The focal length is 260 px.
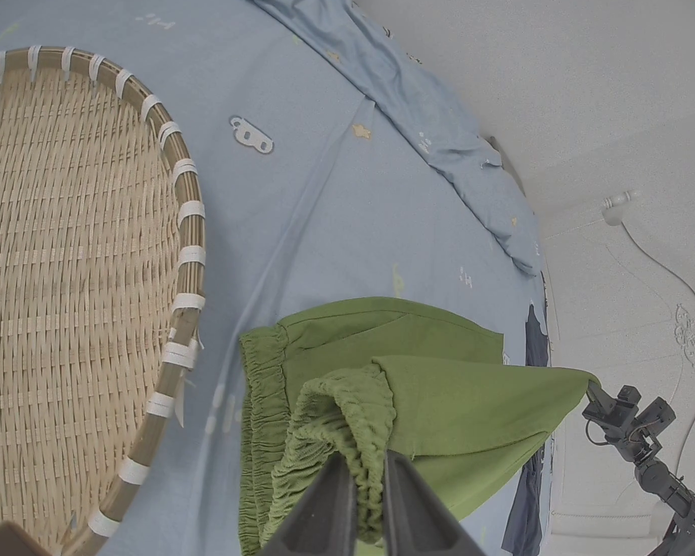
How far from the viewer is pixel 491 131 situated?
1315 millimetres

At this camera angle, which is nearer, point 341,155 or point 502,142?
point 341,155

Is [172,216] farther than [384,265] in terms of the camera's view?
No

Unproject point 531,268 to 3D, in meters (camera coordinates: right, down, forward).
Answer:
(0.599, -0.047, 0.743)

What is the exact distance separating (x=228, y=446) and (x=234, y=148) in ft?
0.814

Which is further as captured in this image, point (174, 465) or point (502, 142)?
point (502, 142)

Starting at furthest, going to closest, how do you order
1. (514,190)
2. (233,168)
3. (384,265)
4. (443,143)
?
(514,190), (443,143), (384,265), (233,168)

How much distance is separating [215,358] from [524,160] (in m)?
1.883

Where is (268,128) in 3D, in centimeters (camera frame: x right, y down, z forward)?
(-8.5, -16.2, 26.2)

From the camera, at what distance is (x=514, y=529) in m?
0.343

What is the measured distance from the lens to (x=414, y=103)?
1.529 ft

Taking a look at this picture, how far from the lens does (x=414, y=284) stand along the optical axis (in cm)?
34.0

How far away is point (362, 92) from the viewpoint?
0.431 meters

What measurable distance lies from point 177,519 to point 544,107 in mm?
1887

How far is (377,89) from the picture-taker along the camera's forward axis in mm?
434

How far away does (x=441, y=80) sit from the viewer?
1.982ft

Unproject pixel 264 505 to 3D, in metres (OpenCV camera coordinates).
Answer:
(-0.061, 0.153, 0.135)

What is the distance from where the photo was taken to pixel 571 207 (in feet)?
3.558

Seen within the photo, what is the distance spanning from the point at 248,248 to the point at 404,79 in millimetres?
476

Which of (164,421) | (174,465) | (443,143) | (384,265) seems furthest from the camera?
(443,143)

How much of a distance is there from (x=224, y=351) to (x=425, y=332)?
8.99 inches

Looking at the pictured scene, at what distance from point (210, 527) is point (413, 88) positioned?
681 mm

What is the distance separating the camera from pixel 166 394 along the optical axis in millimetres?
84
